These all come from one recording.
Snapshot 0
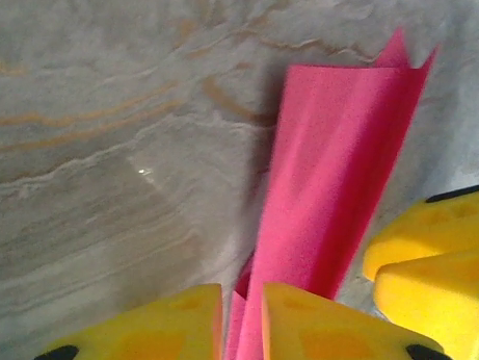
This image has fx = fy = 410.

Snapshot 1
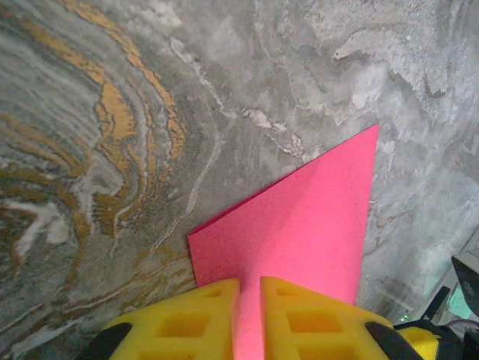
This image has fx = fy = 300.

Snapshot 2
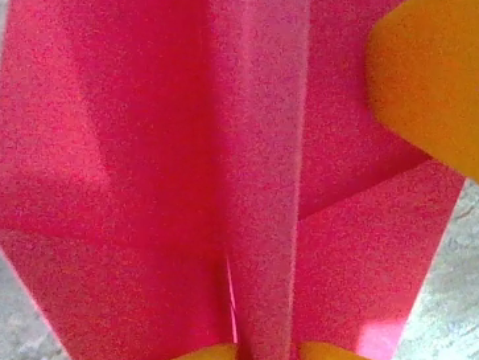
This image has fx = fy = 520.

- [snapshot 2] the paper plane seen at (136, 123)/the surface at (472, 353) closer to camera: The paper plane seen at (136, 123)
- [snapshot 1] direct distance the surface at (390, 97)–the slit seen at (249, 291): 9.7 cm
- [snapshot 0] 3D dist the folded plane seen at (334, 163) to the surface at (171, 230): 5.7 cm
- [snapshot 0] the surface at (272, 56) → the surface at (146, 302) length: 5.9 cm
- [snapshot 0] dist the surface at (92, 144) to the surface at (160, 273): 3.4 cm
